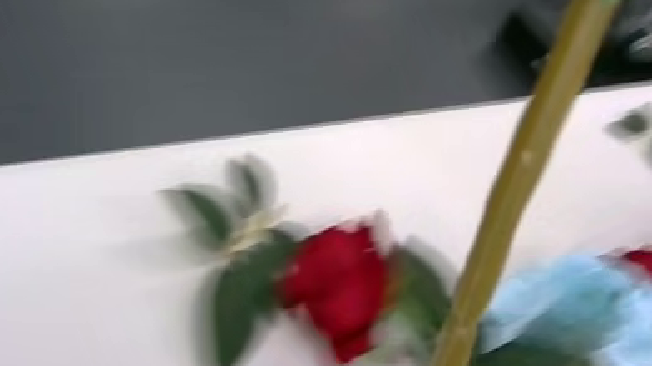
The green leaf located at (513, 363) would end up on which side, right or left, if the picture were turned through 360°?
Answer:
Right.
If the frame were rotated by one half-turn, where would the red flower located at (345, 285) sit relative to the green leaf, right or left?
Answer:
Right.
